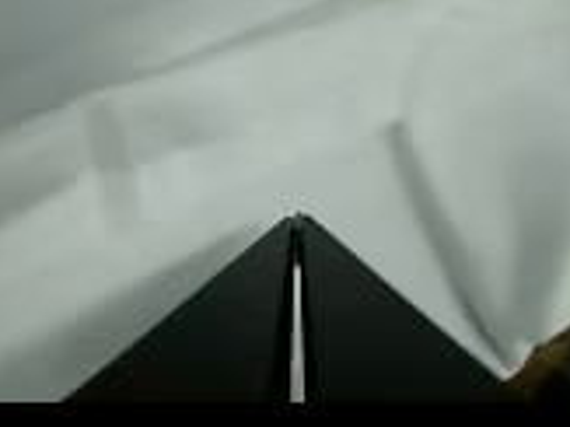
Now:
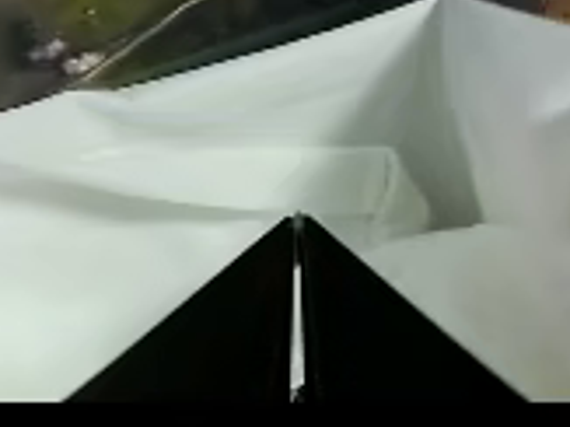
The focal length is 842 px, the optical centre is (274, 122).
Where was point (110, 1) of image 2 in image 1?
out of view
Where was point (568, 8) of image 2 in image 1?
out of view
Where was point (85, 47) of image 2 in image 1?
out of view
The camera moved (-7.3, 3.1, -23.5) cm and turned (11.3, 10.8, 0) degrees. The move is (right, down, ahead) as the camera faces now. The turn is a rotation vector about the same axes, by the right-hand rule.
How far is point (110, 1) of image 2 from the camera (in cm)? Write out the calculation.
Same point in image 1: out of view, so can't triangulate
Estimated depth: about 36.4 cm
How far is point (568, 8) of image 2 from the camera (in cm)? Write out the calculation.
Same point in image 1: out of view, so can't triangulate
Estimated depth: about 56.6 cm
